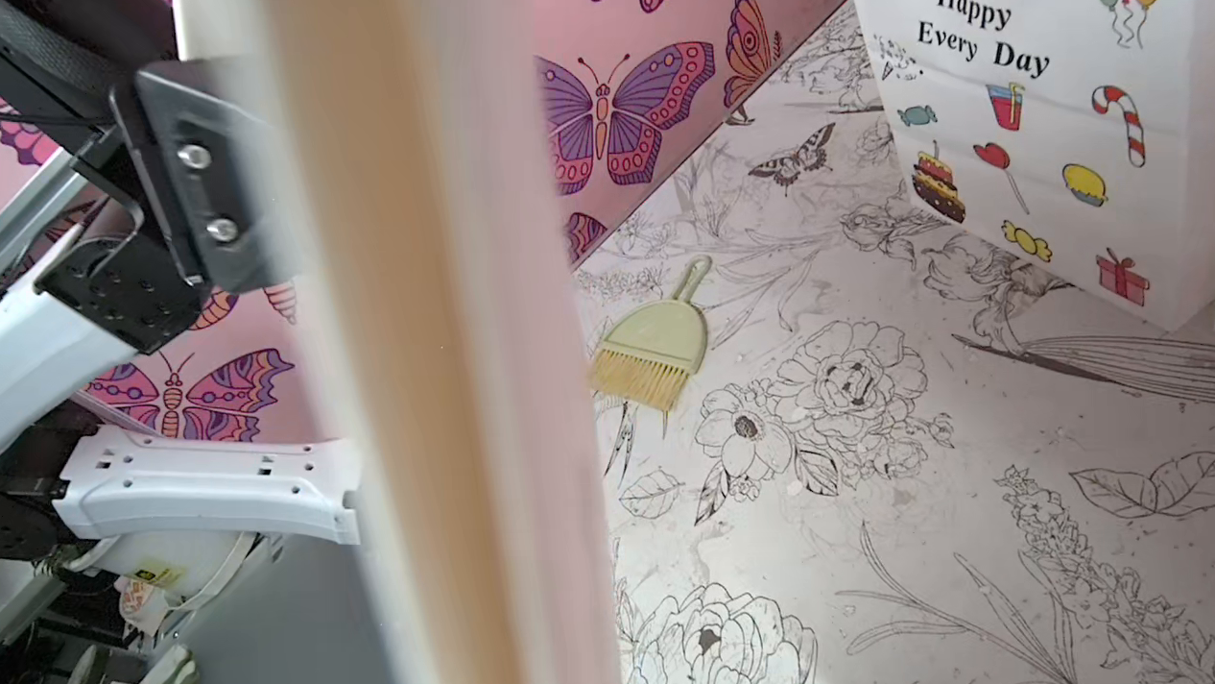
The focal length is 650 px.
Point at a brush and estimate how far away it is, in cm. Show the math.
Location: (651, 348)
Edges: (619, 398), (709, 269)
Size in pixels = sqrt((709 - 619)^2 + (398 - 269)^2) = 157 px
Actual size ≈ 14.6 cm
Depth = focal length * actual size / size in pixels = 650 * 14.6 / 157 = 60.4 cm
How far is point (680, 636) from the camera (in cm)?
45.0
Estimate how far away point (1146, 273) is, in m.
0.366
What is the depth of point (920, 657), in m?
0.364
